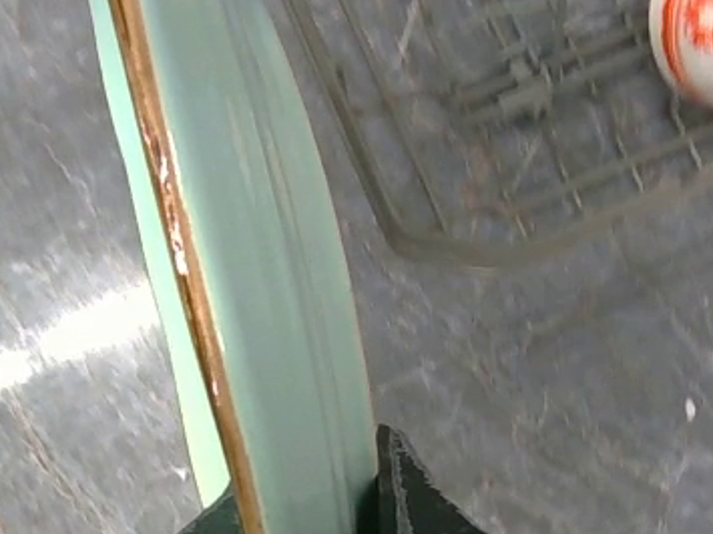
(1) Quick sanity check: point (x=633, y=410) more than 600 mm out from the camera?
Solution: No
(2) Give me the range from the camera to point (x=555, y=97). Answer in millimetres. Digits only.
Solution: 376
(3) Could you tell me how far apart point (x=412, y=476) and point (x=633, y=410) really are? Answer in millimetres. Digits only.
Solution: 269
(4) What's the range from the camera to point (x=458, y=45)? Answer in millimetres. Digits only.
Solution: 387
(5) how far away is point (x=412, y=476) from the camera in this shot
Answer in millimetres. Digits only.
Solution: 113
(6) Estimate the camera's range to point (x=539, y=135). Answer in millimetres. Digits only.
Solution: 377
